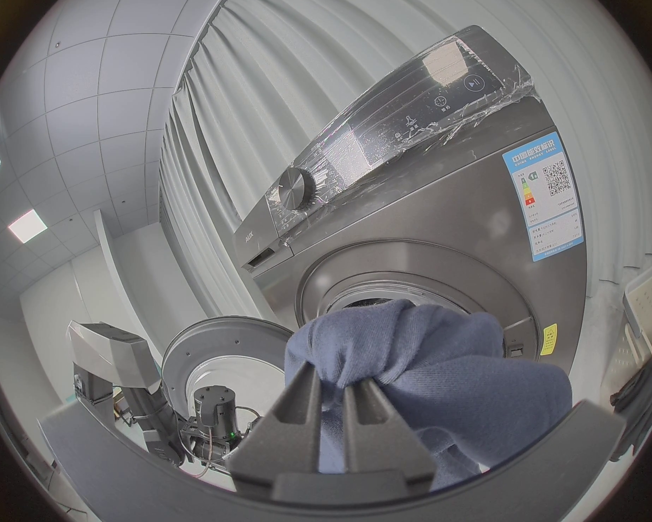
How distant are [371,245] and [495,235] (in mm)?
145

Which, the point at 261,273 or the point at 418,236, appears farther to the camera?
the point at 261,273

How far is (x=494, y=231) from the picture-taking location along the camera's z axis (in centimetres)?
14.1

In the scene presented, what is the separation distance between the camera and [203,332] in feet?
1.145

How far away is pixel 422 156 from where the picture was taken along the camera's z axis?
0.150 metres

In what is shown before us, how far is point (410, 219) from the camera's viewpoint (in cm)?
18.8

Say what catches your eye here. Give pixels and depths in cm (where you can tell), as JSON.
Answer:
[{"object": "open door", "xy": [229, 339], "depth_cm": 36.2}, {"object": "garment", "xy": [441, 367]}]

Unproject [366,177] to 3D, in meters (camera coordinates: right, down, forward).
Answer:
(0.045, -0.092, 0.188)

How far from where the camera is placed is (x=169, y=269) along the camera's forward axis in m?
3.267

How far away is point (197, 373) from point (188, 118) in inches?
76.41

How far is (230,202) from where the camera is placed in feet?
4.131

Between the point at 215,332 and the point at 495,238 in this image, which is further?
the point at 215,332

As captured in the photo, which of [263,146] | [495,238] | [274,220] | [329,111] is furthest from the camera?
[263,146]

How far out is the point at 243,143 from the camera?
978 millimetres

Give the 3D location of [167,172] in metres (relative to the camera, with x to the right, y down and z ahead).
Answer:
(-1.903, -1.044, 1.622)

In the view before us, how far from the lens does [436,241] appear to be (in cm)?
18.4

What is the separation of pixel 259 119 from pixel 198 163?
0.746m

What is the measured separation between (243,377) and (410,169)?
0.497 m
